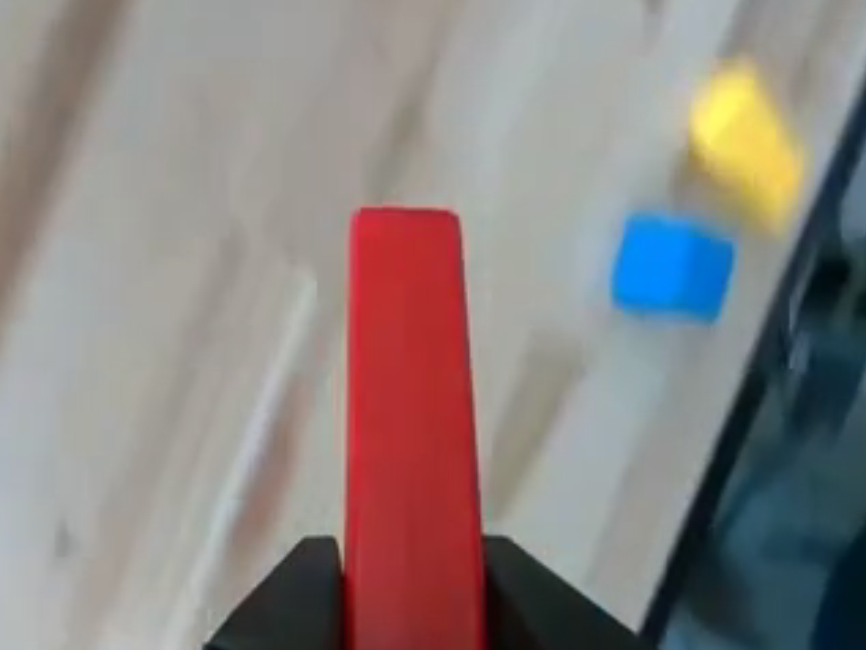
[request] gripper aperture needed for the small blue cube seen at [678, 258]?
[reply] Approx. 4.2 cm.
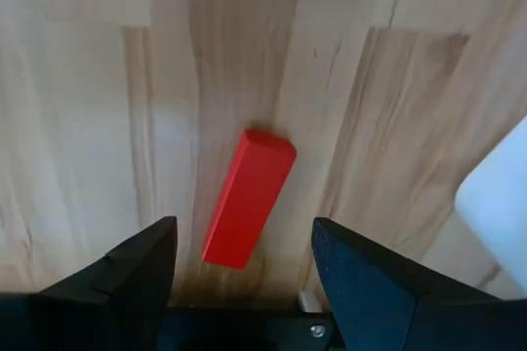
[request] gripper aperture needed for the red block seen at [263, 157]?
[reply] Approx. 2.6 cm.
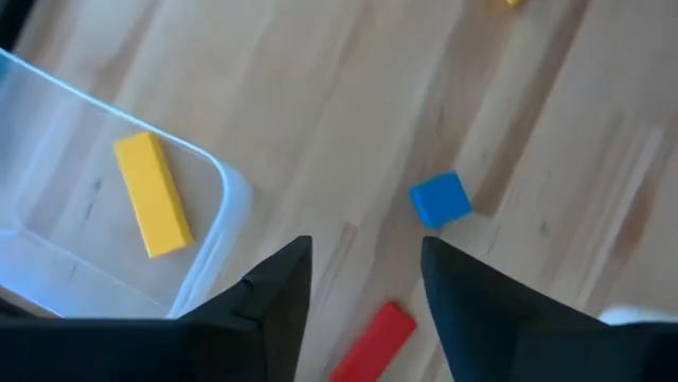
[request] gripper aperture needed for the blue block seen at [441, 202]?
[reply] Approx. 3.5 cm.
